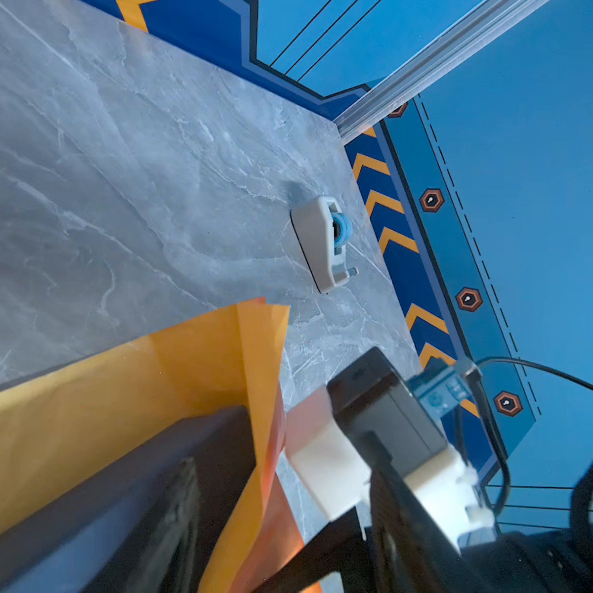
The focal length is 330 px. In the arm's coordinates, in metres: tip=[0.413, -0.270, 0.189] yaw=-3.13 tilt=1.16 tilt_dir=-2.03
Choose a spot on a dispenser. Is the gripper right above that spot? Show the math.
Dispenser: pixel (324, 243)
Going straight down, the gripper lands at: (111, 484)
Gap right in the image ~ 0.220 m
Gap up in the image ~ 0.258 m
Image right, in the arm's axes = (cos(yaw), sin(yaw)) = (cos(-3.13), sin(-3.13)) = (-1.000, -0.012)
Image up, in the arm's axes = (-sin(yaw), cos(yaw)) = (0.012, -1.000)
Move = gap right * image right + gap up * image up = 0.220 * (-1.000, -0.012) + 0.258 * (0.012, -1.000) = (-0.217, -0.261) m
Target = tip + move = (0.413, -0.270) + (-0.217, -0.261) = (0.196, -0.531) m
Distance to move = sqrt((-0.217)**2 + (-0.261)**2) = 0.339 m
Lined up (within 0.02 m)? 0.339 >= 0.02, so no
